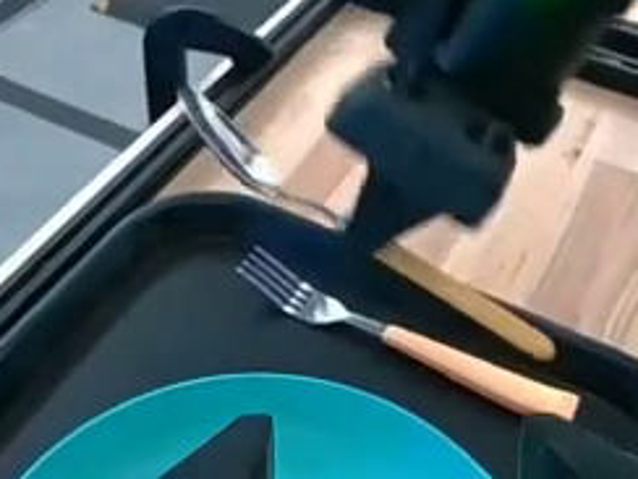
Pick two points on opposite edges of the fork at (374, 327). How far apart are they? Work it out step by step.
Actual size: about 21.2 cm
Opposite edges: (238, 264), (572, 420)
Size in the image = sqrt((572 - 238)^2 + (420 - 264)^2) = 369 px
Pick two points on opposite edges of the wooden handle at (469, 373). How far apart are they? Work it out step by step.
Actual size: about 10.8 cm
Opposite edges: (385, 341), (573, 414)
Size in the image = sqrt((573 - 385)^2 + (414 - 341)^2) = 202 px
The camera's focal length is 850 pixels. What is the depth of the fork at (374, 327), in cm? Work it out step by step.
Depth = focal length * actual size / size in the image = 850 * 21.2 / 369 = 48.8 cm
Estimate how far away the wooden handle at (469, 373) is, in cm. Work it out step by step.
Depth = focal length * actual size / size in the image = 850 * 10.8 / 202 = 45.4 cm
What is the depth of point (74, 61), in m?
2.050
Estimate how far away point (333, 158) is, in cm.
58.7
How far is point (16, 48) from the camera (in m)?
2.066
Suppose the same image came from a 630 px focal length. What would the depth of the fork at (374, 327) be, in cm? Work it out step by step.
Depth = focal length * actual size / size in the image = 630 * 21.2 / 369 = 36.2 cm
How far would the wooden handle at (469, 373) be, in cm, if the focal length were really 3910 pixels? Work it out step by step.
Depth = focal length * actual size / size in the image = 3910 * 10.8 / 202 = 209.0 cm
